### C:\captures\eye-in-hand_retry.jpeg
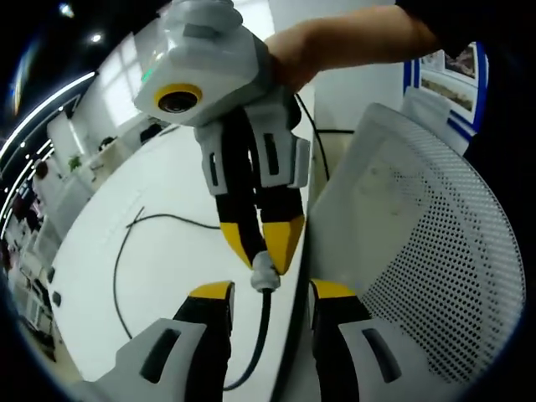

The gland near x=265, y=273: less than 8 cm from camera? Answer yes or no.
no

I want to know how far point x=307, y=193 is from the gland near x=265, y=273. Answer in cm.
around 28.0 cm

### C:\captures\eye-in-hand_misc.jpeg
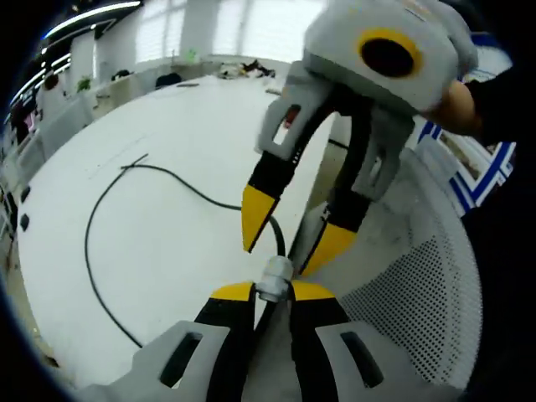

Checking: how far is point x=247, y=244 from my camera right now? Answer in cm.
around 11.1 cm

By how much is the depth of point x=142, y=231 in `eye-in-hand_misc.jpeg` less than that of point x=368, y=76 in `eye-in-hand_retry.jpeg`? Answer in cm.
112.7 cm

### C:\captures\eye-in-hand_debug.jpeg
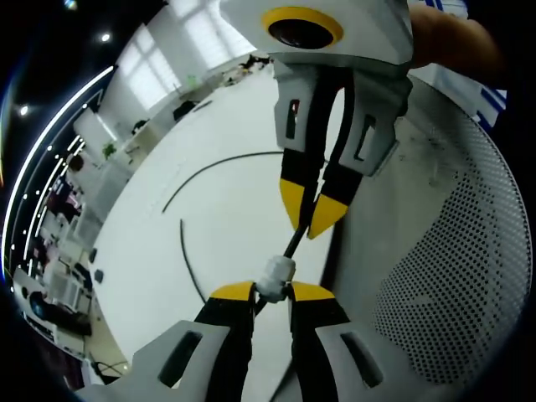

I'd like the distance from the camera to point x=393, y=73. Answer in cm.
around 5.3 cm

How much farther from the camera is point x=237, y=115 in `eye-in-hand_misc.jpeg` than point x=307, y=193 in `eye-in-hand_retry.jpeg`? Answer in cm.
25.2 cm

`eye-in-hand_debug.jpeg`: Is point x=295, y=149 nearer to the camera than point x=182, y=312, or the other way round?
point x=295, y=149

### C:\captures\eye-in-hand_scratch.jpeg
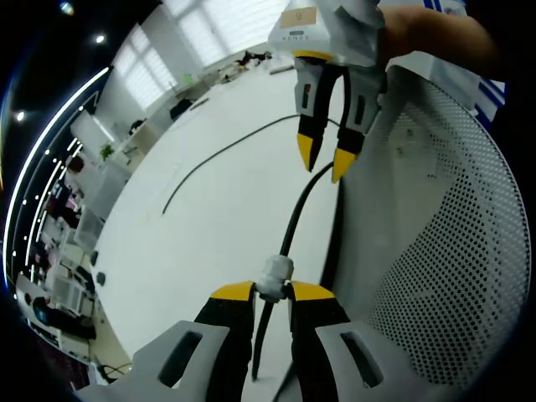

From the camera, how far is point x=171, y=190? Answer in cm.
around 52.9 cm

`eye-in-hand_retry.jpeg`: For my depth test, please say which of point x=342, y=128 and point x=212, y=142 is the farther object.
point x=342, y=128

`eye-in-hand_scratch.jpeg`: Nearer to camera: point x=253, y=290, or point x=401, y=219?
point x=253, y=290

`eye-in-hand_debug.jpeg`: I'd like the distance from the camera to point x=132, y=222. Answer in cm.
around 53.6 cm

